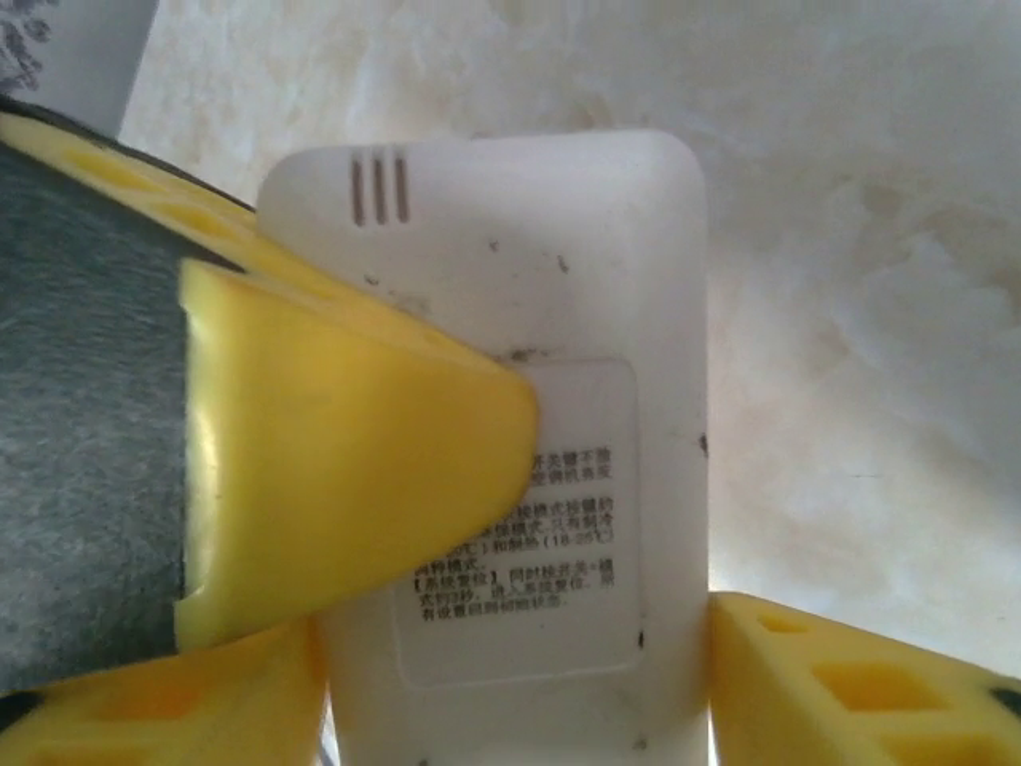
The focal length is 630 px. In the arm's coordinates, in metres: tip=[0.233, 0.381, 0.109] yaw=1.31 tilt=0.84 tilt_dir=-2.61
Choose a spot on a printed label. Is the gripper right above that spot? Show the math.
Printed label: at (536, 597)
Going straight down, the gripper lands at: (515, 627)
Offset right in the picture: about 0.012 m
Offset up in the picture: about 0.007 m
Picture right, in the arm's axes = (cos(yaw), sin(yaw)) = (cos(1.31), sin(1.31)) = (0.258, 0.966)
Picture up, in the arm's axes = (-sin(yaw), cos(yaw)) = (-0.966, 0.258)
Move = offset right * picture right + offset up * picture up = 0.012 * (0.258, 0.966) + 0.007 * (-0.966, 0.258) = (-0.004, 0.013) m
Target = tip + move = (0.233, 0.381) + (-0.004, 0.013) = (0.229, 0.394) m
Distance to move = sqrt((-0.004)^2 + 0.013^2) = 0.014 m
Lined up (within 0.02 m)? 0.014 < 0.02, so yes
